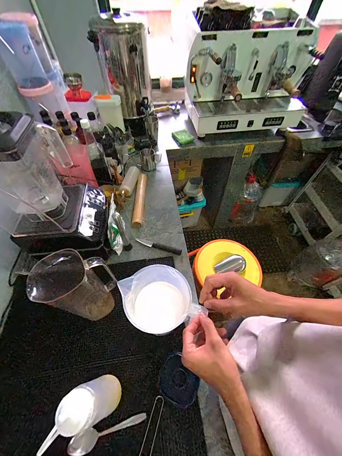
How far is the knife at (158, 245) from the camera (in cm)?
72.4
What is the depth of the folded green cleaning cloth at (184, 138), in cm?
116.3
